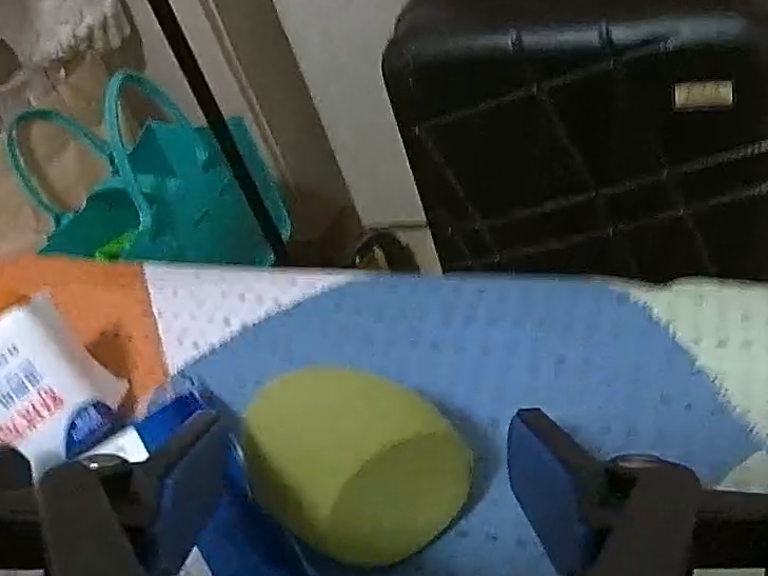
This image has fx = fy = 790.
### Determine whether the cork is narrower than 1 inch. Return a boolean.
No cork visible

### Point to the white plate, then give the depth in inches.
White plate not visible

